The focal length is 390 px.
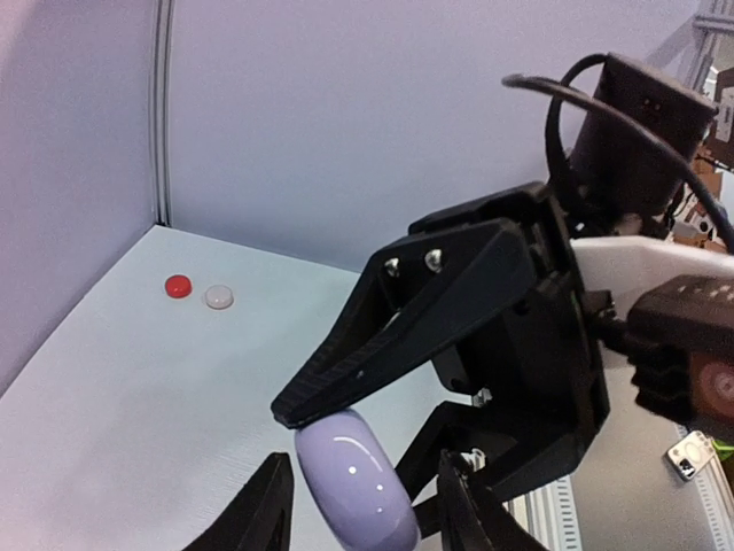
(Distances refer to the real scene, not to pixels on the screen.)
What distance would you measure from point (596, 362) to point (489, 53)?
0.626m

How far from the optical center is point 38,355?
0.458m

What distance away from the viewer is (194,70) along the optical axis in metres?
0.647

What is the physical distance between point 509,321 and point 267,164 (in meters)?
0.710

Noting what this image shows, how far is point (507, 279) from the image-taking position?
0.101 metres

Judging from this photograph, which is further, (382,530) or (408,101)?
(408,101)

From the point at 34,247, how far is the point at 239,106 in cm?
45.0

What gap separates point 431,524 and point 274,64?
721mm

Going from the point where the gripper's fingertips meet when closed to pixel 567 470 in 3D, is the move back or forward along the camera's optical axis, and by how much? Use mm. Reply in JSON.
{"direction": "forward", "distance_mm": 22}

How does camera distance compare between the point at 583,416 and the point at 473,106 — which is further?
the point at 473,106

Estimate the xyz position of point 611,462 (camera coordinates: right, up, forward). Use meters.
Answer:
(0.424, -0.328, 0.521)

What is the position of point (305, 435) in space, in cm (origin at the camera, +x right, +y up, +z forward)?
(-1.5, -4.2, 9.2)

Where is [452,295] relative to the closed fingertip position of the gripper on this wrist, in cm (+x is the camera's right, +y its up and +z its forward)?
(2.2, 4.6, 0.6)

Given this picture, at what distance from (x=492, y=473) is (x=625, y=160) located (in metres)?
0.134

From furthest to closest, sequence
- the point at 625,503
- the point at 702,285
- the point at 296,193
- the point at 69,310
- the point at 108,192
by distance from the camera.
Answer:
the point at 296,193
the point at 108,192
the point at 69,310
the point at 625,503
the point at 702,285

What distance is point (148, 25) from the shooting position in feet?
1.826

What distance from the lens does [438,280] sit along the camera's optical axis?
4.02 inches

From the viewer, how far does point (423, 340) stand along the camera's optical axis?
0.098 m

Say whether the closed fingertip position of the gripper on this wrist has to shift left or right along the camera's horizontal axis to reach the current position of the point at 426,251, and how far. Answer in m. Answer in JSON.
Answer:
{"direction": "right", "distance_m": 0.019}

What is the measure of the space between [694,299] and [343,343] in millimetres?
97

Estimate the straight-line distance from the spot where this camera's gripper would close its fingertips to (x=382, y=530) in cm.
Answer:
1.7

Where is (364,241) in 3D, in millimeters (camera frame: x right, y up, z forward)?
(1, 60, 828)

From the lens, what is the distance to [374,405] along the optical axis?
55.4 cm

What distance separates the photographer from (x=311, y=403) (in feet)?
0.308

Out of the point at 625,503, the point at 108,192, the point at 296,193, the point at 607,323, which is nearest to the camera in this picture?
the point at 607,323

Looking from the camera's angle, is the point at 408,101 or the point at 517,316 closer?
the point at 517,316

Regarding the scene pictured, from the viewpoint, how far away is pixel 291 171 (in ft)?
2.473
